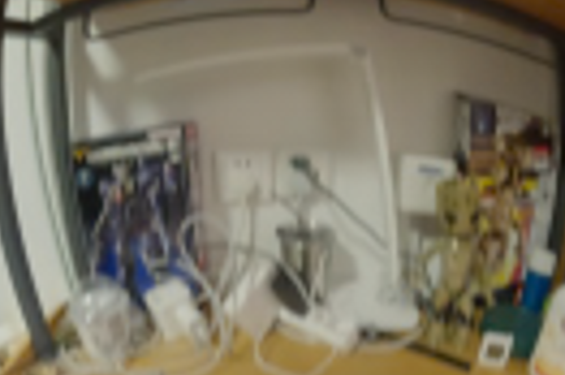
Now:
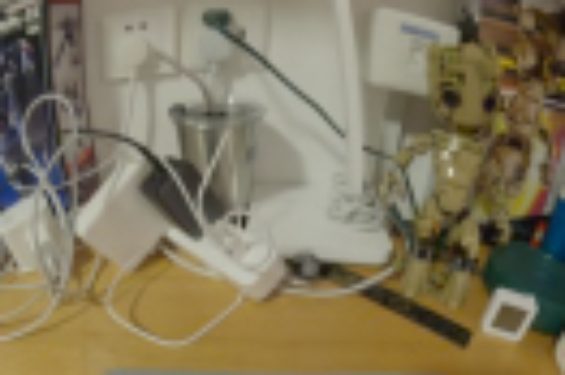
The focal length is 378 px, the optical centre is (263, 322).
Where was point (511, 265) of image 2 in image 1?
[498, 318]
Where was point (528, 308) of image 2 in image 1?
[506, 342]
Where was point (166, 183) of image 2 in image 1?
[282, 280]
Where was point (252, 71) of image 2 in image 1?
[322, 200]
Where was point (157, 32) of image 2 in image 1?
[258, 169]
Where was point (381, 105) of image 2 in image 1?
[407, 221]
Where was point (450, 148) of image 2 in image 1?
[452, 249]
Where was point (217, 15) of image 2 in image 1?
[300, 160]
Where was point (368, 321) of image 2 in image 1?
[410, 361]
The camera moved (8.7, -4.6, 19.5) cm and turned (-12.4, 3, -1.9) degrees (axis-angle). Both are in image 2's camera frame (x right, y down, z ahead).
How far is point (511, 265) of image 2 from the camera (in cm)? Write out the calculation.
Same point in image 1: (498, 318)
Lens distortion: too large to triangulate
Depth: about 31.7 cm
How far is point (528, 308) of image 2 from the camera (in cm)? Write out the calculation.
Same point in image 1: (506, 342)
Lens distortion: too large to triangulate
Depth: about 26.2 cm
